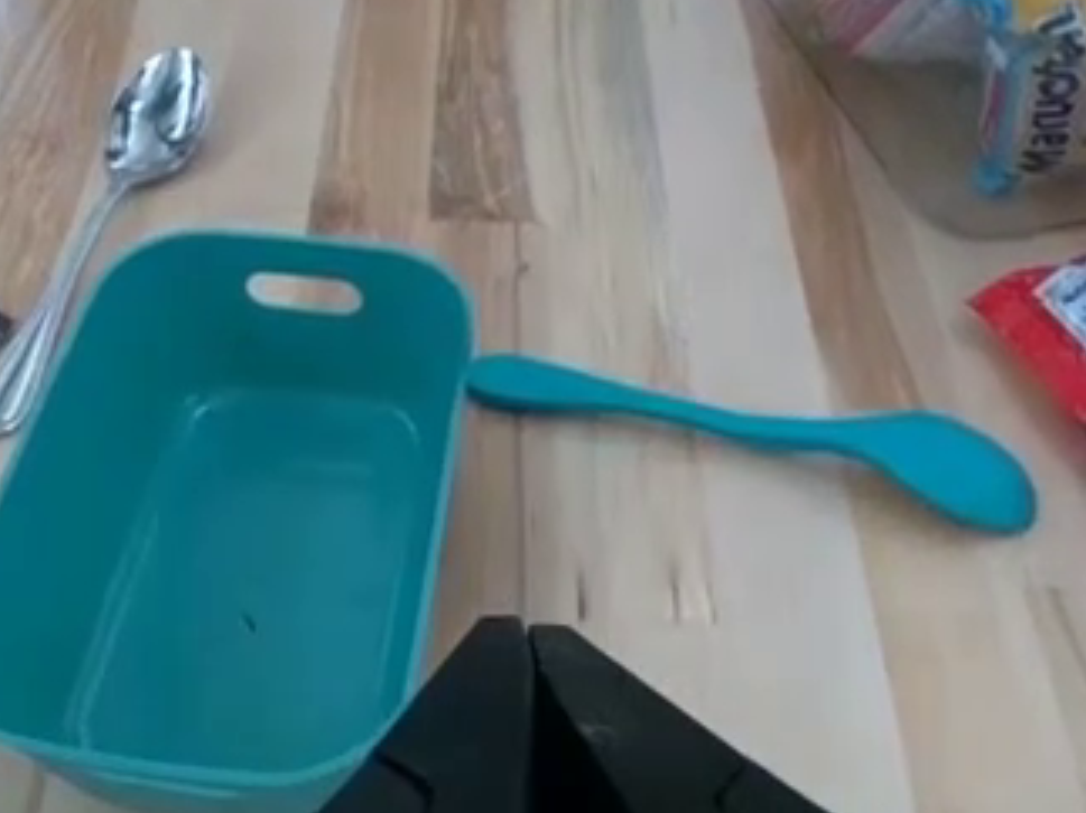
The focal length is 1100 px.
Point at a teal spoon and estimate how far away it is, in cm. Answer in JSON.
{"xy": [916, 445], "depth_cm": 32.4}
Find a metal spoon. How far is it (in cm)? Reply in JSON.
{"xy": [163, 105], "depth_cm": 41.4}
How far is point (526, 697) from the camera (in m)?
0.084
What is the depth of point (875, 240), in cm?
39.3
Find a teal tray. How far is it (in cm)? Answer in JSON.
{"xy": [183, 626], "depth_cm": 29.9}
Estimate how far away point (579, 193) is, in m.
0.409
